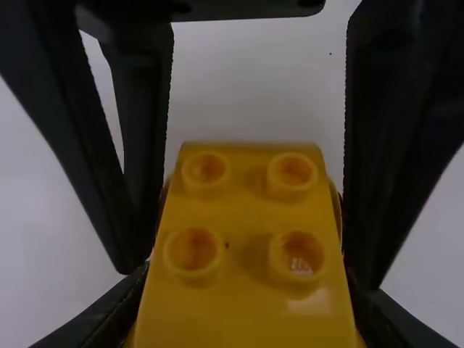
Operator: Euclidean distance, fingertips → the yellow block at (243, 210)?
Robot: The yellow block at (243, 210) is 4.6 cm away.
